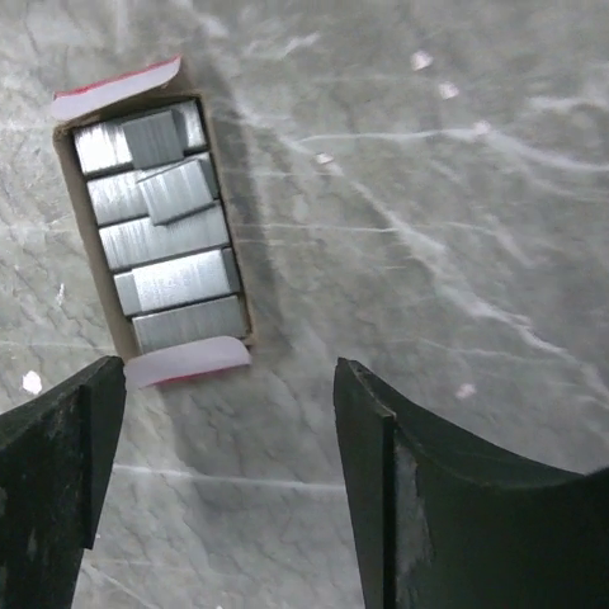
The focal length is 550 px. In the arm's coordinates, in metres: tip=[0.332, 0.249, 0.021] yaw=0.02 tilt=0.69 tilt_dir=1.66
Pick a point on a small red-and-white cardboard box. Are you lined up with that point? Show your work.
Small red-and-white cardboard box: at (155, 88)
Where the gripper would land if lowered vertically: (229, 366)
Gap right in the picture ≈ -0.019 m
Gap up in the picture ≈ 0.072 m
Picture right, in the arm's axes = (cos(yaw), sin(yaw)) = (cos(0.02), sin(0.02)) = (1.000, 0.020)
Picture up, in the arm's axes = (-sin(yaw), cos(yaw)) = (-0.020, 1.000)
Move = gap right * picture right + gap up * picture up = -0.019 * (1.000, 0.020) + 0.072 * (-0.020, 1.000) = (-0.020, 0.072) m
Goal = tip + move = (0.332, 0.249) + (-0.020, 0.072) = (0.312, 0.321) m
Length of the move = sqrt((-0.020)^2 + 0.072^2) = 0.075 m
Lined up (within 0.02 m)? 0.075 >= 0.02, so no
